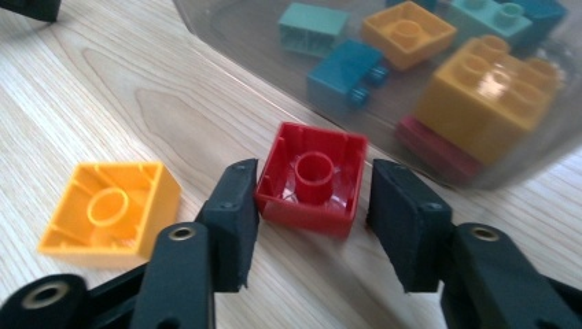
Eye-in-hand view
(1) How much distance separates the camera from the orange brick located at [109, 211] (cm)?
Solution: About 10.2 cm.
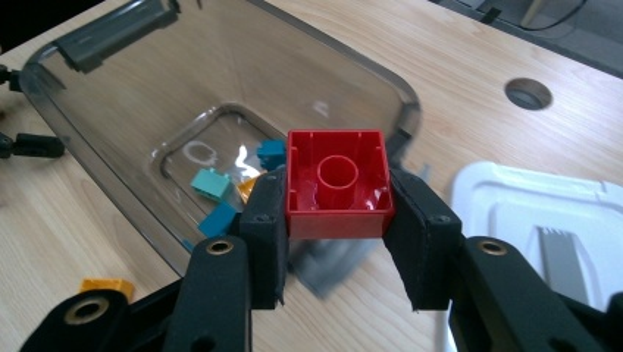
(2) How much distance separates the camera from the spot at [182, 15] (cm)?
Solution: About 27.4 cm.
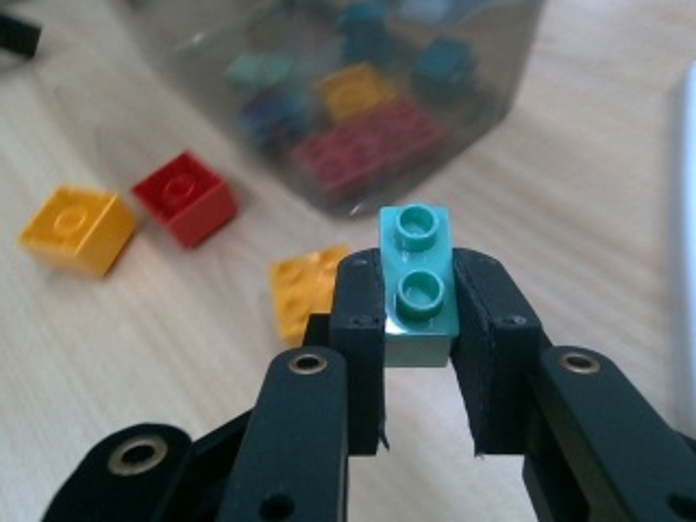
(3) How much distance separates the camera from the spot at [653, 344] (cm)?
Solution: About 16.1 cm.
